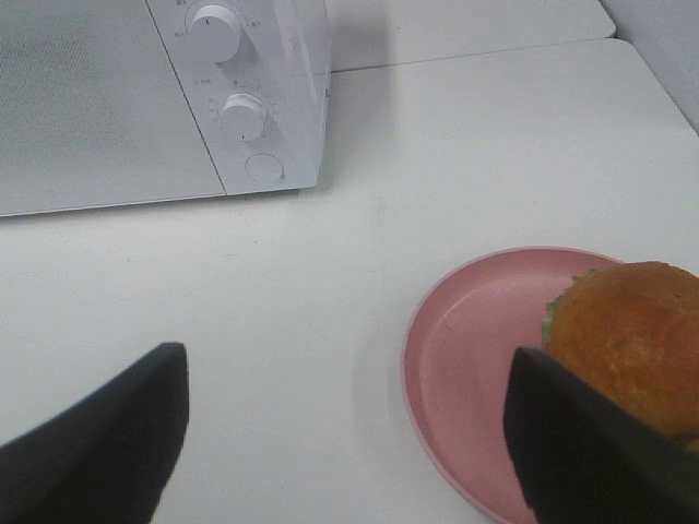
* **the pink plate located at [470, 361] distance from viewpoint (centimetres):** 38.3
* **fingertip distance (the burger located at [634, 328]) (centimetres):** 18.8
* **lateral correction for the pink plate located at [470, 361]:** right
